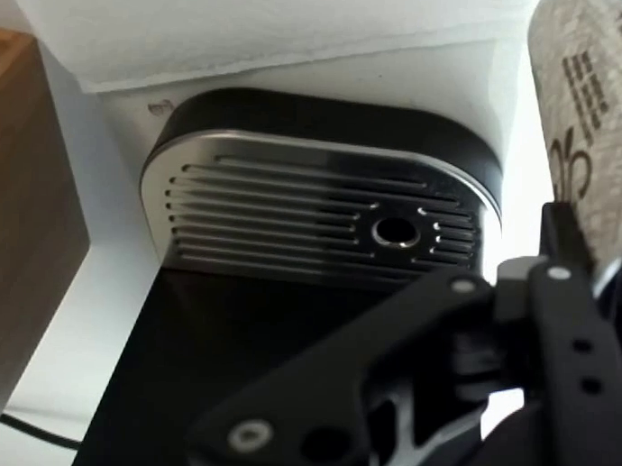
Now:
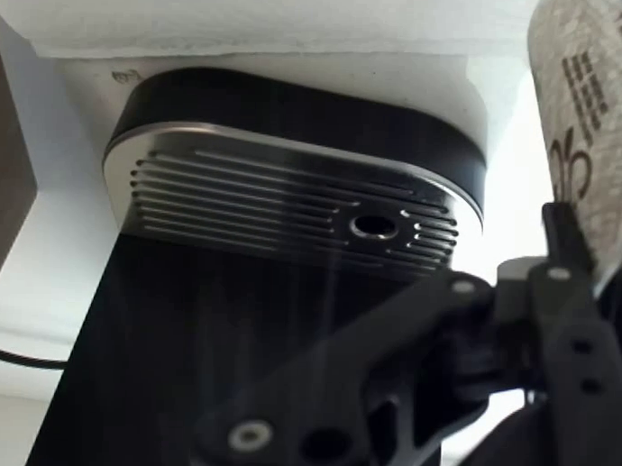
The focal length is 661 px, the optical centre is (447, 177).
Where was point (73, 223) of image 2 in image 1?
[118, 274]
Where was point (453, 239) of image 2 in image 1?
[472, 238]
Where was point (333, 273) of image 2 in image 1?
[365, 294]
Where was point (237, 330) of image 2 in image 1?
[271, 349]
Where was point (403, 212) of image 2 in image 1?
[420, 210]
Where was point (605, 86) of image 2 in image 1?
moved
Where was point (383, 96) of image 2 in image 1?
[392, 100]
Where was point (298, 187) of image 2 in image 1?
[320, 192]
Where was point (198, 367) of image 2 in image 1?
[233, 384]
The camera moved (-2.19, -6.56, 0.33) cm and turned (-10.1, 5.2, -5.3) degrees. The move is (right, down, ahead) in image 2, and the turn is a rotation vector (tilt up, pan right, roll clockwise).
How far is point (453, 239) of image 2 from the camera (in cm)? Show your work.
In image 1: (472, 238)
Lens distortion: small
Without the rotation = (472, 238) rotated by (10.1, -5.2, 5.3) degrees = (412, 121)
Disparity in y = 121 - 239 = -118 px
Pixels from centre = 121 - 177 = -56 px
Depth = (focal length · move down - pixels from centre · move ahead) / disparity = (661 · (-6.56) - (-56) · 0.33) / (-118) = (-4336.16 - (-18.48)) / (-118) = -4317.68 / (-118) = 36.6 cm
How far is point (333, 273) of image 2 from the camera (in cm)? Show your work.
In image 1: (365, 294)
Lens distortion: small
Without the rotation = (365, 294) rotated by (10.1, -5.2, 5.3) degrees = (300, 166)
Disparity in y = 166 - 273 = -107 px
Pixels from centre = 166 - 177 = -11 px
Depth = (focal length · move down - pixels from centre · move ahead) / disparity = (661 · (-6.56) - (-11) · 0.33) / (-107) = (-4336.16 - (-3.63)) / (-107) = -4332.53 / (-107) = 40.5 cm
